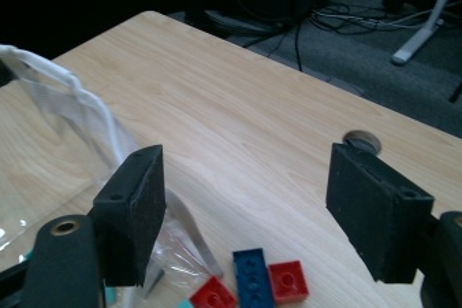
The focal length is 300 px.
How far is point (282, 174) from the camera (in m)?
0.37
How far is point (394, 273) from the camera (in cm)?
7.2
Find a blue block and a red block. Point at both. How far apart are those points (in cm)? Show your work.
Blue block: pixel (254, 288), depth ≈ 27.8 cm
Red block: pixel (286, 274), depth ≈ 27.6 cm
Difference in the image plane ≈ 3.2 cm
Depth difference = 27.8 - 27.6 = 0.2 cm
Straight-line distance = sqrt(difference in the image plane^2 + depth difference^2) = sqrt(3.2^2 + 0.2^2) = 3.2 cm
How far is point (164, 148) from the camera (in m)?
0.41
